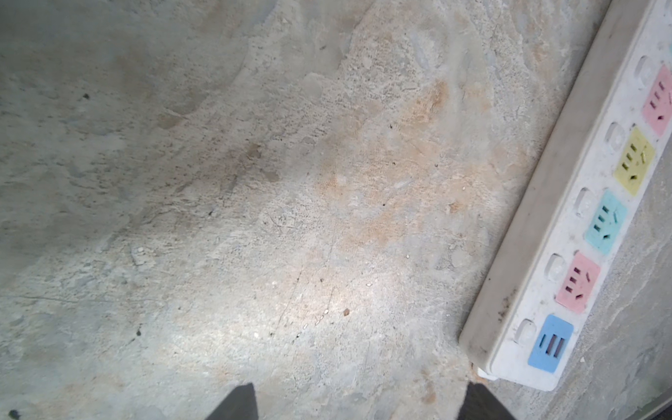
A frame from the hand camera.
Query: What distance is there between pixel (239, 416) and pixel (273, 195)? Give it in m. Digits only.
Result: 0.091
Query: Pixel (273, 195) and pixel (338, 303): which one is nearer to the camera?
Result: pixel (273, 195)
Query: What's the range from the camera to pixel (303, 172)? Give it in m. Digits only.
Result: 0.160
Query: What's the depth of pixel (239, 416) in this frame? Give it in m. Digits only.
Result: 0.082
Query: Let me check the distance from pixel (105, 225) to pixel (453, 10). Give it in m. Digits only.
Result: 0.186
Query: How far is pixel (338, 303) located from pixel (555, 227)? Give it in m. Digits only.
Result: 0.140
